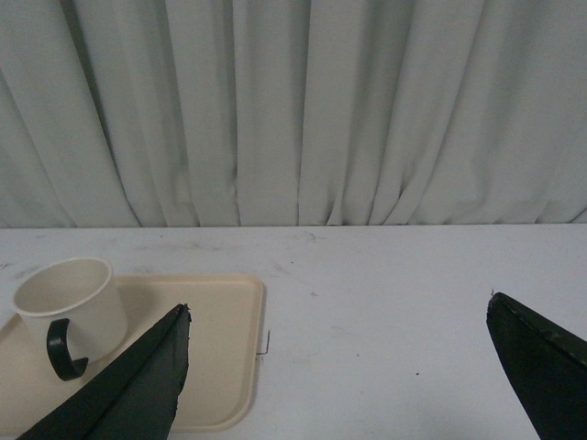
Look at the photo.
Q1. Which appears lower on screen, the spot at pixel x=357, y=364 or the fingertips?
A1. The spot at pixel x=357, y=364.

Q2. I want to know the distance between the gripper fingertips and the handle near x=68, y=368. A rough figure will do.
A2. 34 centimeters.

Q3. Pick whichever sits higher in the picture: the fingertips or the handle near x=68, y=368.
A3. The fingertips.

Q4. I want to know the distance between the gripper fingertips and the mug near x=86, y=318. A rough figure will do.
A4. 35 centimeters.

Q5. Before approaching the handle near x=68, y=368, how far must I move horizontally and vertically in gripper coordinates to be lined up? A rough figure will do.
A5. Left 22 centimeters; down 21 centimeters.

